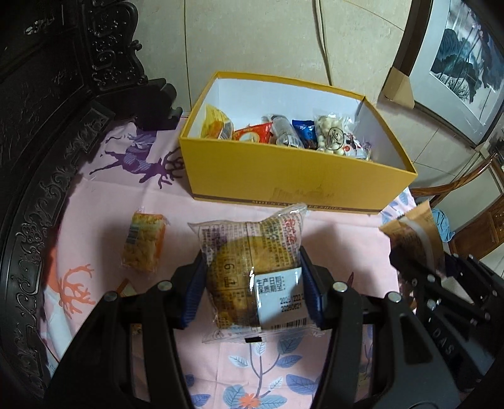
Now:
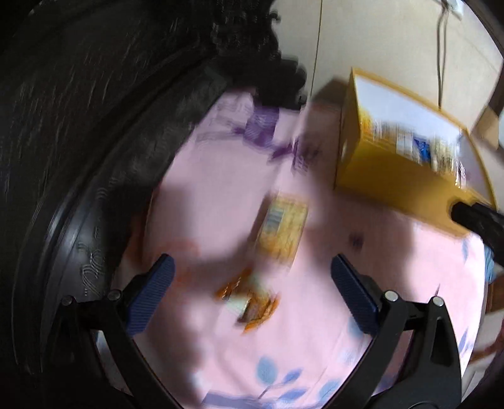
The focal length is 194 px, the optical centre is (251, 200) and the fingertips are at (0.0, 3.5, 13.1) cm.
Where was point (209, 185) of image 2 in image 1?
[95, 214]
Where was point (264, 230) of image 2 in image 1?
[124, 246]
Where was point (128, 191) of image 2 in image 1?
[36, 231]
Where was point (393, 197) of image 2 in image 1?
[255, 191]
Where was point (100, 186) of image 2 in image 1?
[17, 231]
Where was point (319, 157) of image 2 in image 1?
[184, 170]
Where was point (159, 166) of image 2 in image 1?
[54, 205]
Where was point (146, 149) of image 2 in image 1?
[44, 193]
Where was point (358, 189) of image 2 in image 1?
[212, 191]
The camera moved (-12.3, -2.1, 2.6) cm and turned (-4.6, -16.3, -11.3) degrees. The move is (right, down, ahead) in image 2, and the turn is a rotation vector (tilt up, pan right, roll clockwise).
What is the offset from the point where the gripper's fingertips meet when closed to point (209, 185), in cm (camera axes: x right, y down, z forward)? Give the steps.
In image 1: (95, 214)
Lens distortion: too large to triangulate
Estimated depth ~ 29.5 cm
Right of the camera = (x - centre x) * depth / focal length = (209 - 251) * 29.5 / 194 = -6.4 cm
Down from the camera = (y - centre y) * depth / focal length = (185 - 200) * 29.5 / 194 = -2.3 cm
From the fingertips = (right, down, depth) - fingertips = (-6.4, -2.3, 29.5) - (0.0, 3.5, 13.1) = (-6.4, -5.8, 16.4) cm
If I closed now, would that point be between the fingertips? no
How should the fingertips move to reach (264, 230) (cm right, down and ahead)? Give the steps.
In image 1: (124, 246)
Lens distortion: too large to triangulate
Estimated depth ~ 22.8 cm
Right of the camera = (x - centre x) * depth / focal length = (264 - 251) * 22.8 / 194 = 1.5 cm
Down from the camera = (y - centre y) * depth / focal length = (230 - 200) * 22.8 / 194 = 3.5 cm
From the fingertips = (right, down, depth) - fingertips = (1.5, 3.5, 22.8) - (0.0, 3.5, 13.1) = (1.5, 0.0, 9.7) cm
If I closed now, would that point be between the fingertips? no
